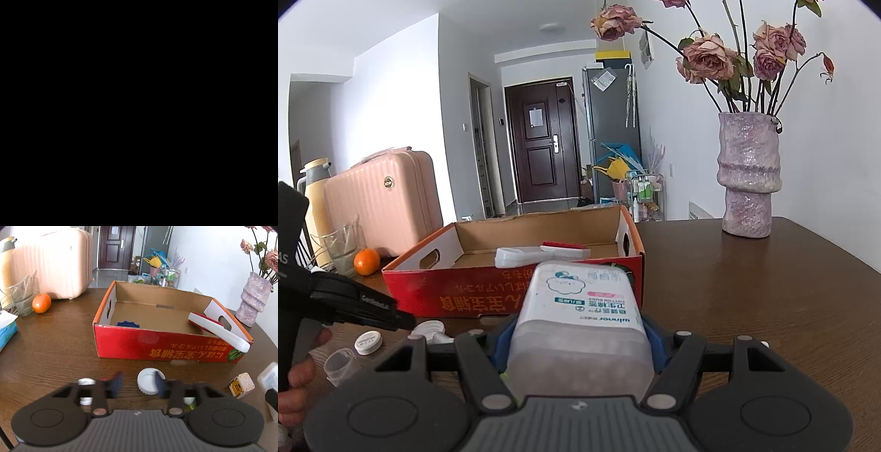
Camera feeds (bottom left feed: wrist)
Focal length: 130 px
Q1. Say the depth of pixel (169,316).
A1. Approx. 36.3 cm

Q2. Check the photo: how much farther is the blue cap at (127,323) than the white bottle cap at (147,383)?
A2. Approx. 8.3 cm

Q3. Say whether pixel (137,252) is located less than 510 cm from the camera that shot this. Answer yes or no.
A3. Yes

Q4. So how far away from us is the red cardboard box at (156,346) in this picture?
A4. Approx. 20.0 cm

Q5. Given the pink suitcase at (52,266) and the cream charger plug at (241,385), return the one closer to the camera.
A5. The cream charger plug

Q6. By what amount is pixel (80,259) deeper than pixel (91,346)?
A6. Approx. 5.0 cm

Q7. Pixel (125,261) farther than pixel (160,357) by?
A7. Approx. 364.6 cm

Q8. I want to know how far pixel (51,343) is from the camera.
A8. Approx. 22.8 cm

